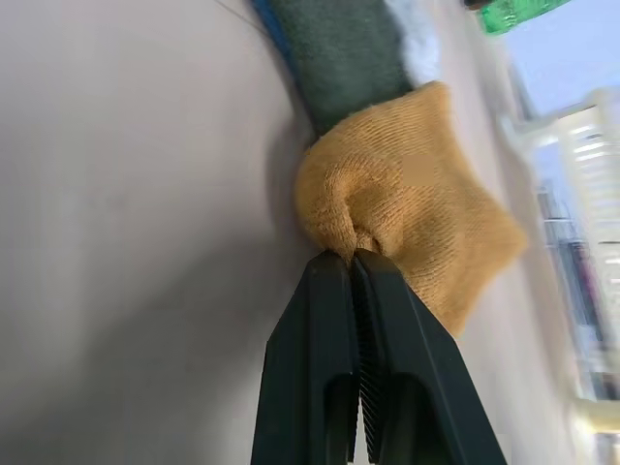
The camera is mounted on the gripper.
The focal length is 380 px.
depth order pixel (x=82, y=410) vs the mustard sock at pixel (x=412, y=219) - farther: The mustard sock at pixel (x=412, y=219)
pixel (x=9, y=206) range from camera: 5.8 centimetres
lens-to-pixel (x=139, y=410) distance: 6.5 centimetres
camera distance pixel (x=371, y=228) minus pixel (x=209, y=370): 2.7 centimetres
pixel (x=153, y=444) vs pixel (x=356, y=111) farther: Pixel (x=356, y=111)
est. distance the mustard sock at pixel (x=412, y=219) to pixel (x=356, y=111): 4.3 centimetres
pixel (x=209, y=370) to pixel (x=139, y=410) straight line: 1.5 centimetres
